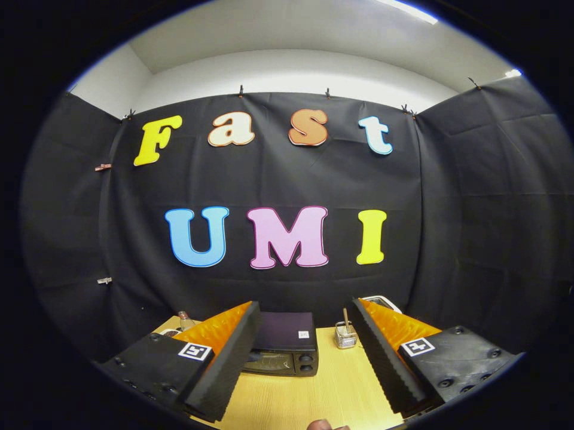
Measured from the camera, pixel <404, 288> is 84.7 cm away.
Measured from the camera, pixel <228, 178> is 82.6 cm away.
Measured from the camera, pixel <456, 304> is 60.6 cm away.
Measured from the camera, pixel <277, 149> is 82.9 cm away.
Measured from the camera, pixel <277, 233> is 83.0 cm away.
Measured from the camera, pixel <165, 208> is 80.9 cm away.
